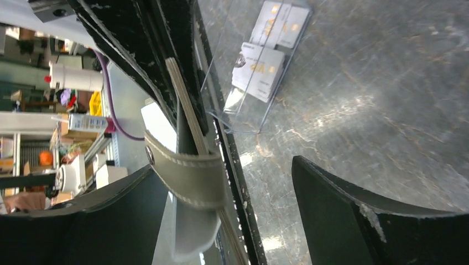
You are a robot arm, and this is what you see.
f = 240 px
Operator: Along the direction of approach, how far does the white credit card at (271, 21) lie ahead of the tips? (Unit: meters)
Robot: Roughly 0.278 m
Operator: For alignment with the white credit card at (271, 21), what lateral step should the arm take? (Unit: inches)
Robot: 2.3 in right
